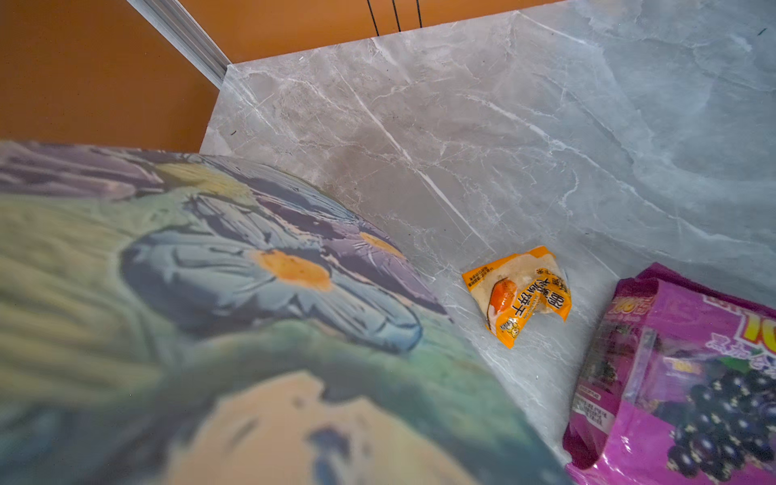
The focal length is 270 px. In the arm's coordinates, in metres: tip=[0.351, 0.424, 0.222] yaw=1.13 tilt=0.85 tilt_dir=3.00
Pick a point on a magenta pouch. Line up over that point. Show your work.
Magenta pouch: at (672, 420)
Spot straight below the gripper: (444, 357)
Offset right in the image ≈ 0.147 m
Offset up in the image ≈ -0.029 m
Image right, in the arm's axes = (cos(yaw), sin(yaw)) = (cos(1.13), sin(1.13)) = (0.427, 0.904)
Image up, in the arm's axes = (-sin(yaw), cos(yaw)) = (-0.904, 0.427)
Move = offset right * image right + offset up * image up = 0.147 * (0.427, 0.904) + (-0.029) * (-0.904, 0.427) = (0.089, 0.121) m
New position = tip + move = (0.351, 0.424) + (0.089, 0.121) = (0.440, 0.545) m
Distance to move = sqrt(0.089^2 + 0.121^2) = 0.150 m
Lined up already (within 0.02 m)? 0.150 >= 0.02, so no
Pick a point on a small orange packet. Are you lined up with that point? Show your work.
Small orange packet: at (515, 287)
Spot straight below the gripper: (444, 357)
Offset right in the image ≈ 0.072 m
Offset up in the image ≈ 0.059 m
Image right, in the arm's axes = (cos(yaw), sin(yaw)) = (cos(1.13), sin(1.13)) = (0.427, 0.904)
Image up, in the arm's axes = (-sin(yaw), cos(yaw)) = (-0.904, 0.427)
Move = offset right * image right + offset up * image up = 0.072 * (0.427, 0.904) + 0.059 * (-0.904, 0.427) = (-0.023, 0.090) m
New position = tip + move = (0.351, 0.424) + (-0.023, 0.090) = (0.328, 0.514) m
Distance to move = sqrt((-0.023)^2 + 0.090^2) = 0.093 m
Lined up (within 0.02 m)? 0.093 >= 0.02, so no
